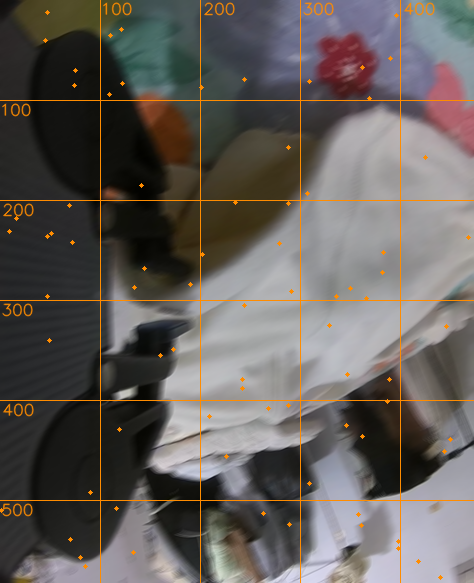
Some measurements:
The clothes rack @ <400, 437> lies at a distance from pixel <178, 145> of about 137.6 cm.
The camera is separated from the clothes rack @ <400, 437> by 99.0 cm.
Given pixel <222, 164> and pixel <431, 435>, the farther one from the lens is pixel <431, 435>.
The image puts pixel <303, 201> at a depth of 12.8 cm.
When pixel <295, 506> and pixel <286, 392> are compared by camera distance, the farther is pixel <295, 506>.
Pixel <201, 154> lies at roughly 14.0 cm from the camera.
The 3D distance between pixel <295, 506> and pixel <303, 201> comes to 196.7 cm.
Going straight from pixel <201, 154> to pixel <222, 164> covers 1.5 cm.
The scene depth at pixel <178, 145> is 13.2 cm.
